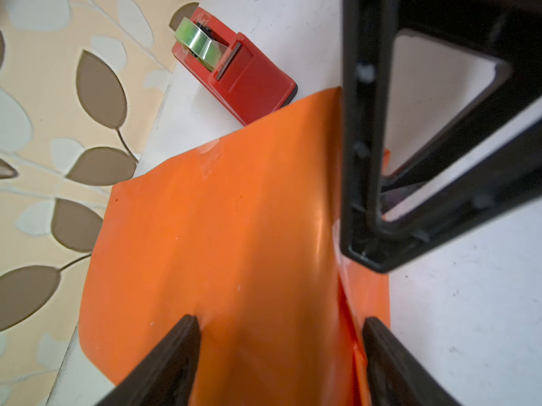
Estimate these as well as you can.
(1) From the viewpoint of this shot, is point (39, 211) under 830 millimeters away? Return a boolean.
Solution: True
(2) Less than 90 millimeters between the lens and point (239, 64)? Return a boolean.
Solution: False
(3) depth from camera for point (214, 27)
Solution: Depth: 223 millimeters.
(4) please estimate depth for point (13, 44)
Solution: 339 millimeters.
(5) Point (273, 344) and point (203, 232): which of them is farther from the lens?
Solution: That's point (203, 232).
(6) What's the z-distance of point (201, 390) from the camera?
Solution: Its depth is about 90 millimeters.
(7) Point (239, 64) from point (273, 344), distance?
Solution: Around 185 millimeters.
